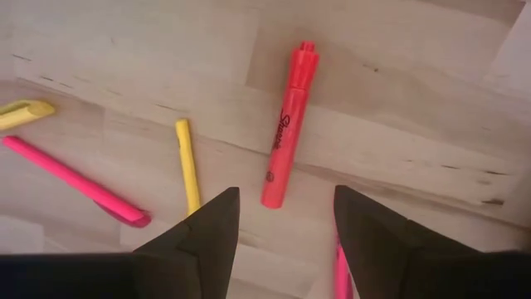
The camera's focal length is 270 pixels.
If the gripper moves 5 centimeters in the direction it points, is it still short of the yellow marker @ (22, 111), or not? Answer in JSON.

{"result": true}

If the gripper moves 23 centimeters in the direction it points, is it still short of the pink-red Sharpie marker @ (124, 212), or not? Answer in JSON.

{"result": false}

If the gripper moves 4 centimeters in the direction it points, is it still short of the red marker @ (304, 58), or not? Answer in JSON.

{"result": true}

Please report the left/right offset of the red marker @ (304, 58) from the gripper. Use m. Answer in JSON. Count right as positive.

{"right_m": 0.015}

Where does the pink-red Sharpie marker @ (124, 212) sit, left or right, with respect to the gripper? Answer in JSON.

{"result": "left"}

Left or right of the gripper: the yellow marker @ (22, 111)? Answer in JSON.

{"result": "left"}

